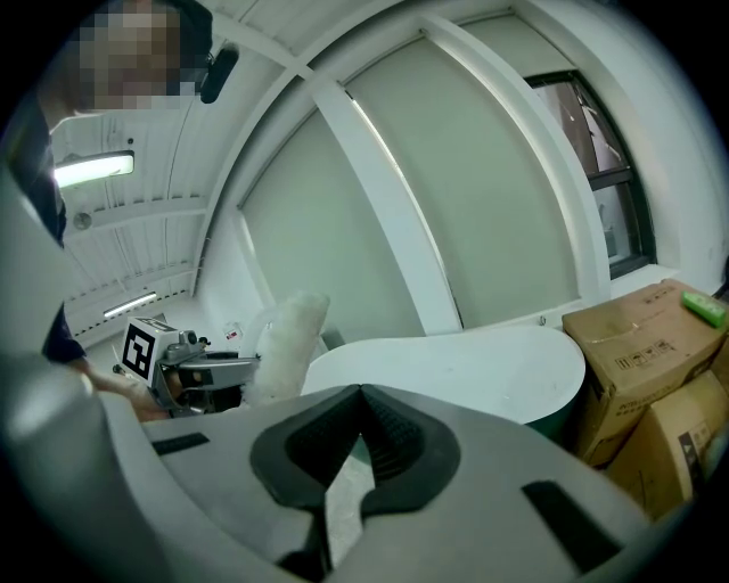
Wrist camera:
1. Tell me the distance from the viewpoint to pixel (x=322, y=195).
1160 mm
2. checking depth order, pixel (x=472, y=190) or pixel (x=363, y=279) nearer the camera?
pixel (x=472, y=190)
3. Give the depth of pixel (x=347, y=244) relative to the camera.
1187 mm
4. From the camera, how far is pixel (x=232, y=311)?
2147 mm
